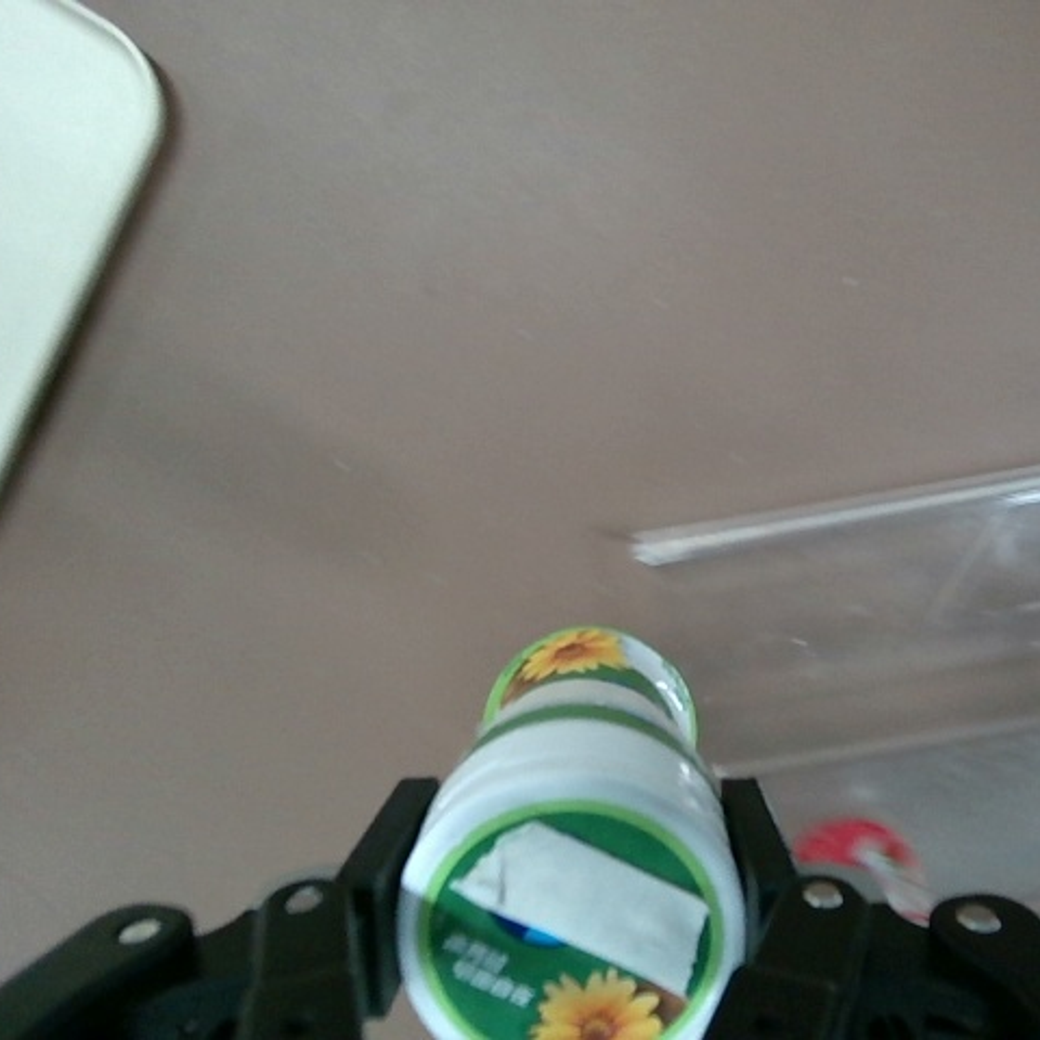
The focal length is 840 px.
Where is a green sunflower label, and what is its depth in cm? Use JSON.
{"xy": [570, 921], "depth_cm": 12.2}
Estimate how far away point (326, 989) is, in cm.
8.5
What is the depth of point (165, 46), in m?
0.366
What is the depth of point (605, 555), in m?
0.401
